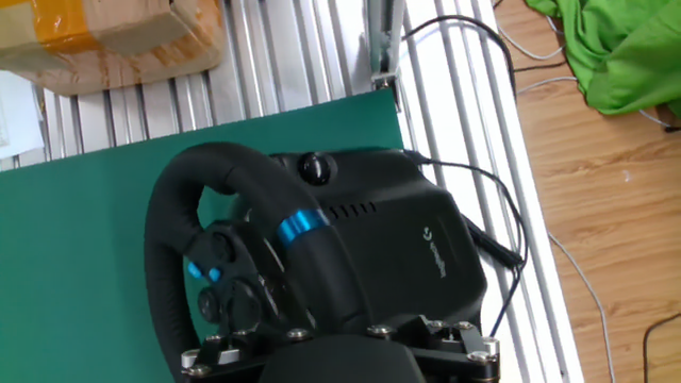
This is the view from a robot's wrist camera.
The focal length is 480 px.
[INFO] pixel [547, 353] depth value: 49.8 cm.
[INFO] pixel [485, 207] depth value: 51.8 cm.
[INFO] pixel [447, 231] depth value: 45.0 cm.
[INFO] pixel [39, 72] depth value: 48.7 cm.
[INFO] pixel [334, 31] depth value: 55.3 cm.
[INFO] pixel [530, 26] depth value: 141.0 cm.
